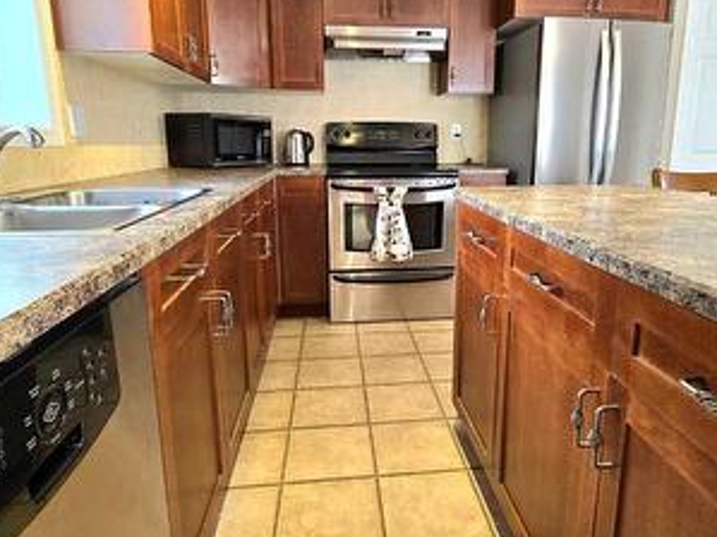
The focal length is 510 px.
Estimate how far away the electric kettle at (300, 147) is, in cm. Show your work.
Edge pixels: (298, 128), (298, 167)
Physical size ≈ 26.1 cm
Size in pixels = 167 - 128 = 39 px
Depth = focal length × physical size / size in pixels = 510 × 26.1 / 39 = 341.3 cm
